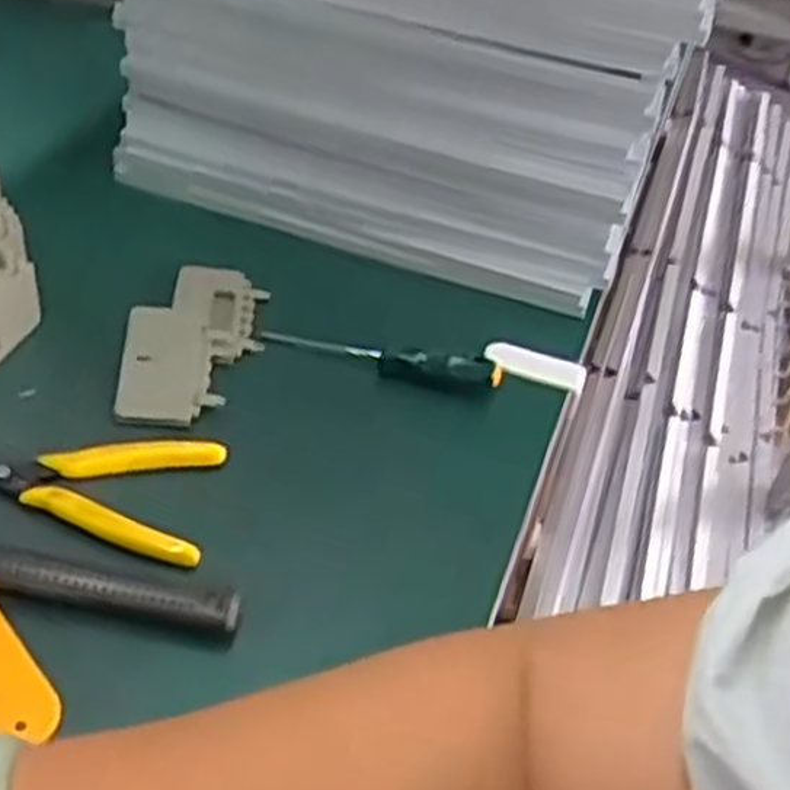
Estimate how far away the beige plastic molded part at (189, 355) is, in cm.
62.1
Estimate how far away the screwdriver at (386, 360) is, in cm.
62.8
